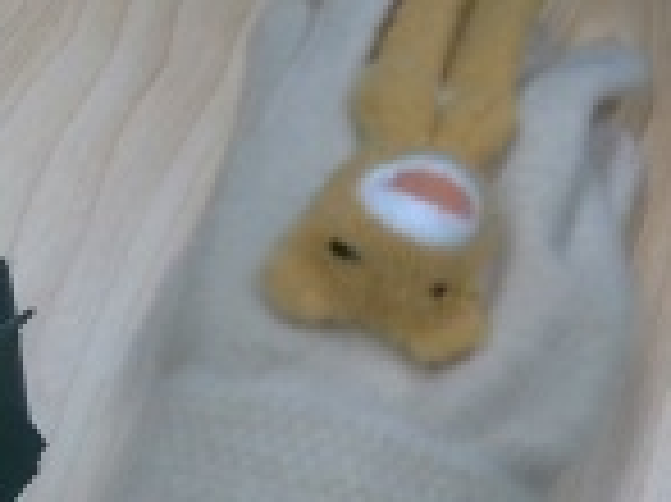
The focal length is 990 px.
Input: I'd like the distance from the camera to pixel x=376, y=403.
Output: 168 mm
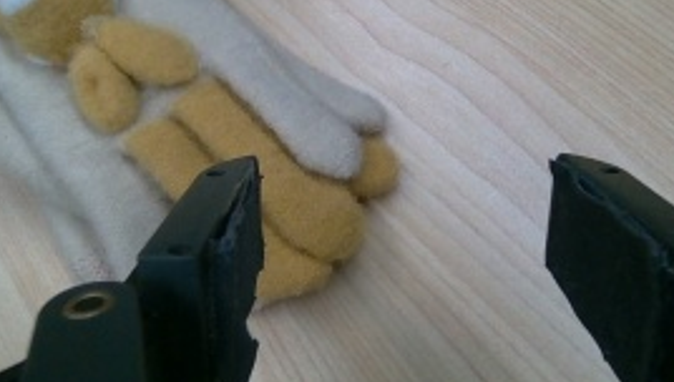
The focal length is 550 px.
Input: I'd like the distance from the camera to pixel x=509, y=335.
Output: 157 mm
